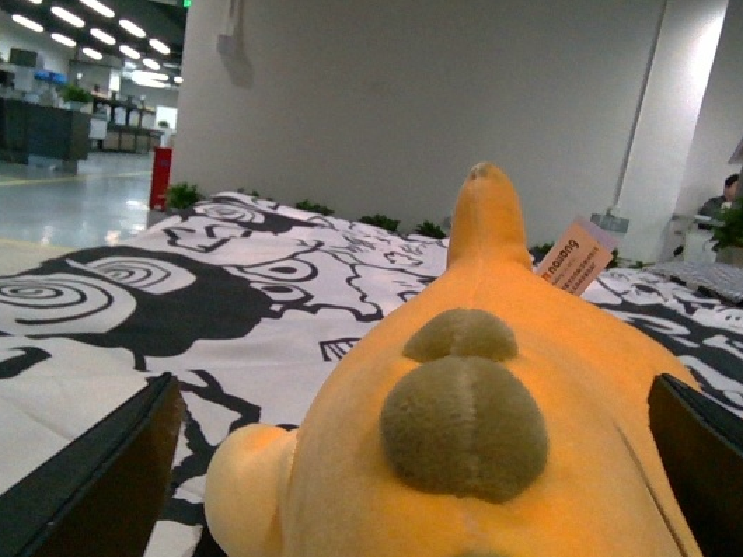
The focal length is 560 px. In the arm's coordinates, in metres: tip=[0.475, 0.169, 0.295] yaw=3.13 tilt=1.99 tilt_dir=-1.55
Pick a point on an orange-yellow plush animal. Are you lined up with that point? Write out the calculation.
Orange-yellow plush animal: at (473, 459)
Where the gripper would land, going straight down: (409, 394)
Offset right in the image: about 0.006 m
Offset up in the image: about -0.030 m
Image right, in the arm's axes = (cos(yaw), sin(yaw)) = (cos(3.13), sin(3.13)) = (-1.000, 0.012)
Image up, in the arm's axes = (-sin(yaw), cos(yaw)) = (-0.012, -1.000)
Move = offset right * image right + offset up * image up = 0.006 * (-1.000, 0.012) + (-0.030) * (-0.012, -1.000) = (-0.006, 0.030) m
New position = tip + move = (0.475, 0.169) + (-0.006, 0.030) = (0.469, 0.199) m
Length of the move = sqrt((-0.006)^2 + 0.030^2) = 0.031 m
Lined up (within 0.02 m)? 0.031 >= 0.02, so no
